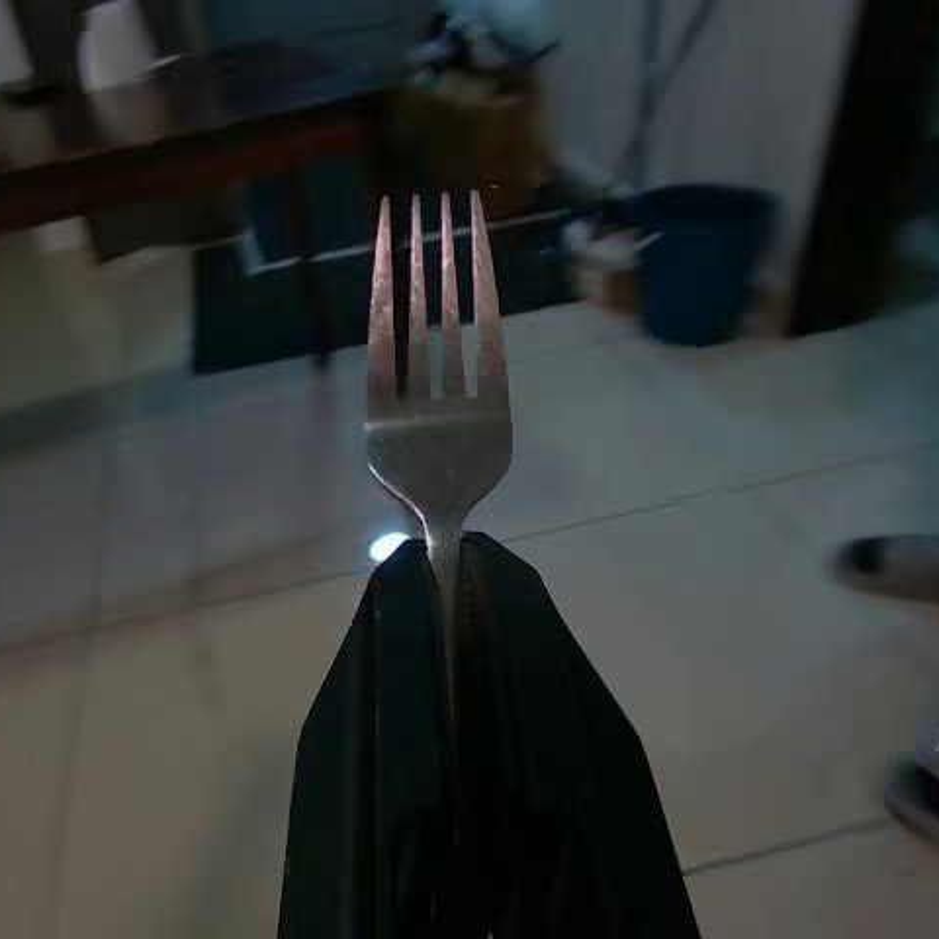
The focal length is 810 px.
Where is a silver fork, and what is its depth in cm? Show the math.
Location: (441, 439)
Endpoints: (369, 446), (511, 435)
Span in pixels = sqrt((511 - 369)**2 + (446 - 435)**2) = 142 px
True span ~ 2.2 cm
Depth = focal length * true span / span in pixels = 810 * 2.2 / 142 = 12.5 cm
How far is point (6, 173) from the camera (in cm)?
86.3
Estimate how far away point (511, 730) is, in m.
0.073
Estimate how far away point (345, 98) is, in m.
0.911
